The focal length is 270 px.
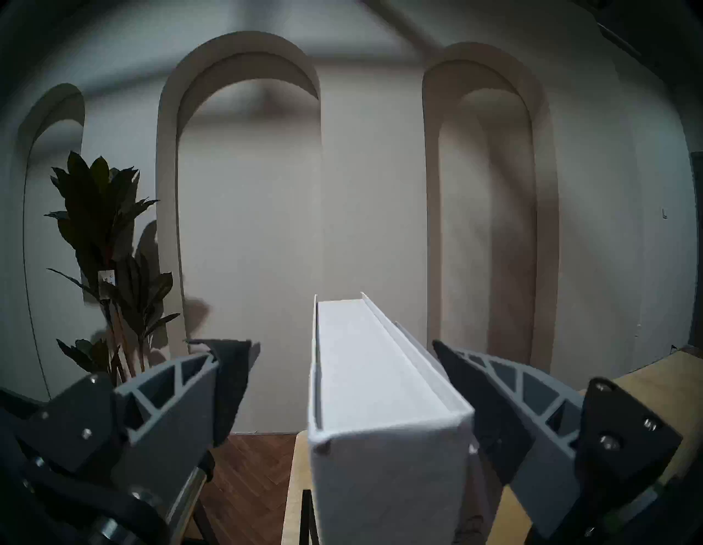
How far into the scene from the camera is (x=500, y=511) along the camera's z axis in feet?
0.916

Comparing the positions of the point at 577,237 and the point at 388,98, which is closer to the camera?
the point at 388,98

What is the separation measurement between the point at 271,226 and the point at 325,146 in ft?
1.616

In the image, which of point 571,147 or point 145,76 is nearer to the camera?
point 145,76

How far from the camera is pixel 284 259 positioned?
4.658ft

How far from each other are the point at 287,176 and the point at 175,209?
0.621 meters

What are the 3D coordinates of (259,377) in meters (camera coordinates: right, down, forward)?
(-0.499, 0.600, 1.473)

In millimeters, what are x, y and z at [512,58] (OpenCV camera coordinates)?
(933, -1209, 1251)

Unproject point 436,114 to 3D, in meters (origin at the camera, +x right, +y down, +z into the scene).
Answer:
(0.498, -0.885, 1.420)

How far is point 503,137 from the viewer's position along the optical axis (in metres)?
1.458

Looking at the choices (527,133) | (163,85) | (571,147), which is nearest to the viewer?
(163,85)

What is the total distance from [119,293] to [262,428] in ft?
3.513

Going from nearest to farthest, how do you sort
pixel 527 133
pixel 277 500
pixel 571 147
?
pixel 277 500 < pixel 571 147 < pixel 527 133

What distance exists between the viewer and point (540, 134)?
1.393m

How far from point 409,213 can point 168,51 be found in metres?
1.484

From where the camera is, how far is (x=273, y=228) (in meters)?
1.400

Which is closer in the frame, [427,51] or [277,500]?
[277,500]

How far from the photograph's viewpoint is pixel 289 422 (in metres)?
1.507

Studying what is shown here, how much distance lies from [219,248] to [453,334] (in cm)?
141.1

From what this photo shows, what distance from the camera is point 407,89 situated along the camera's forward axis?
1209mm

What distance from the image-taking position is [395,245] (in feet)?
4.183

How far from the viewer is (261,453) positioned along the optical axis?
133.5cm

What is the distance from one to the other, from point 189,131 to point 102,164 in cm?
60.0
